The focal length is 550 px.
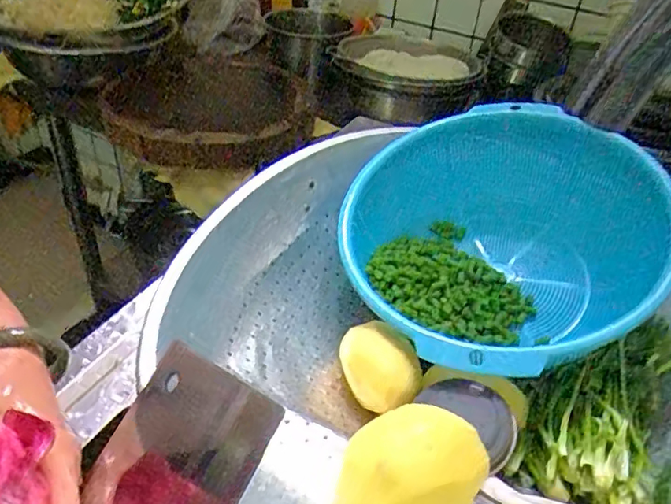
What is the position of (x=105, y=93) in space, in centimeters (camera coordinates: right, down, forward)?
(-46.2, -32.0, 110.6)

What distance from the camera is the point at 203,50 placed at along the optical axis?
123.7 centimetres

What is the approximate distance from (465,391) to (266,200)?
26.6 centimetres

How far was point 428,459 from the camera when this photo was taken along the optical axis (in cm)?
31.9

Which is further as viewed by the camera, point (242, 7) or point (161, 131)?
point (242, 7)

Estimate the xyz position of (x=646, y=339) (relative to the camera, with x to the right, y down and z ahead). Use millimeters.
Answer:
(290, 81, 513)

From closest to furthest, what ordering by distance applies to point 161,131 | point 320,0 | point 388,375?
point 388,375
point 161,131
point 320,0

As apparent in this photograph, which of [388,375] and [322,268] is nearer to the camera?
[388,375]

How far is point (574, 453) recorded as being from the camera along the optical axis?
39.1cm

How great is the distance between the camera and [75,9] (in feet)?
3.459

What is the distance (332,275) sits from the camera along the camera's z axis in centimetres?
59.6

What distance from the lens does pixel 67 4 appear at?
105.6cm

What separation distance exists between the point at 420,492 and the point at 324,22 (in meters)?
1.140

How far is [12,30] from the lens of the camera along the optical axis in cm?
109.3

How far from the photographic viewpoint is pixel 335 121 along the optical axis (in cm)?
108.1

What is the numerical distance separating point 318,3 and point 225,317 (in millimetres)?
976

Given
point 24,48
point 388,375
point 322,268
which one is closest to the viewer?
point 388,375

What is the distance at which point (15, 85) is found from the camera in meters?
1.166

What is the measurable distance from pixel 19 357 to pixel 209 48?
1.054 metres

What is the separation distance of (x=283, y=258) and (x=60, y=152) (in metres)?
1.054

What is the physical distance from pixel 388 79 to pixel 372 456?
78.5 cm

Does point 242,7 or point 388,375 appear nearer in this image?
point 388,375

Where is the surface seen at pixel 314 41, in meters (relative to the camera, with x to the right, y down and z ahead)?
(-0.041, -0.410, 1.069)
